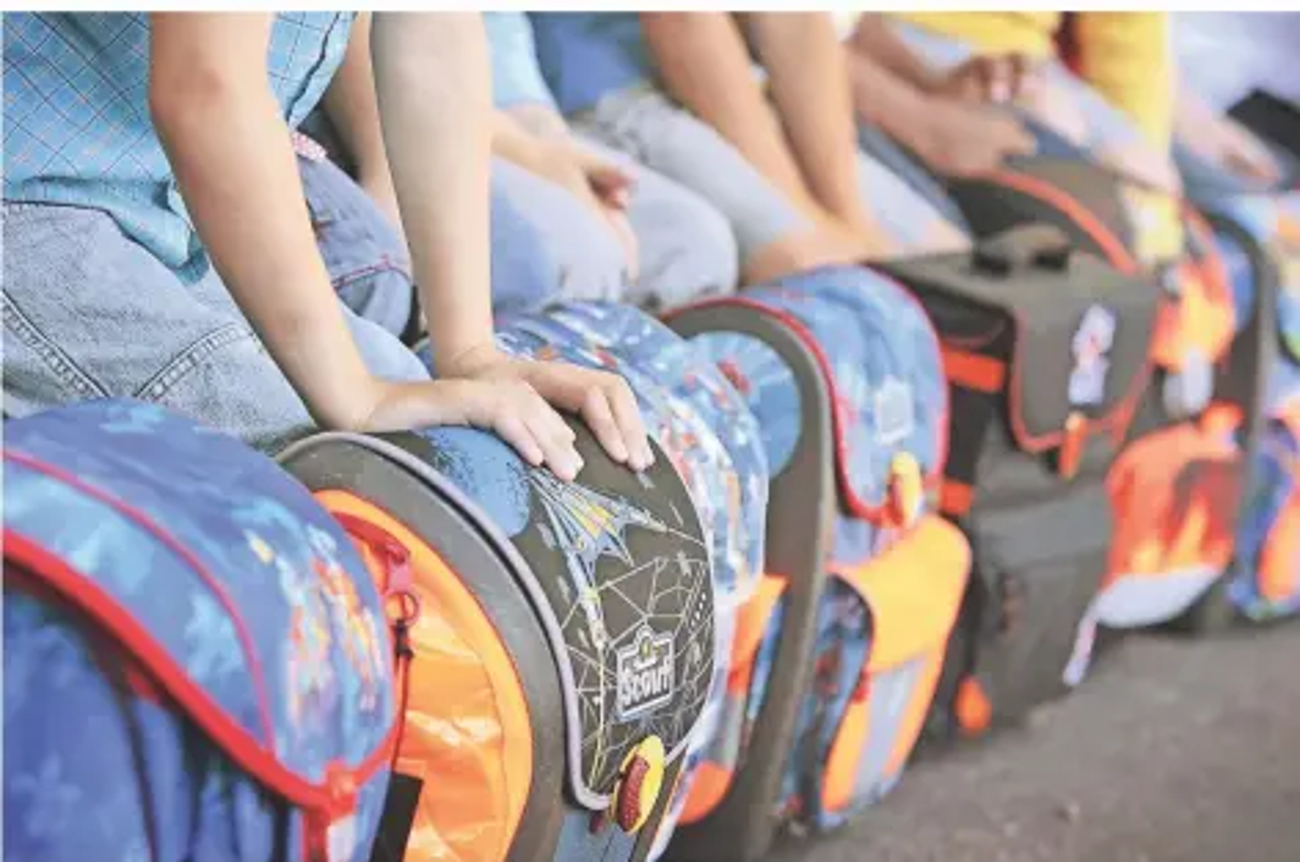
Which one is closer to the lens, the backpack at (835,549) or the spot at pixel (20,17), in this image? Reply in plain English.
Should be the spot at pixel (20,17).
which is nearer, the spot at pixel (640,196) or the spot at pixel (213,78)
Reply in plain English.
The spot at pixel (213,78), it seems.
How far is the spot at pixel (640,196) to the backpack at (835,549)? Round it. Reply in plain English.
Roughly 0.3 m.
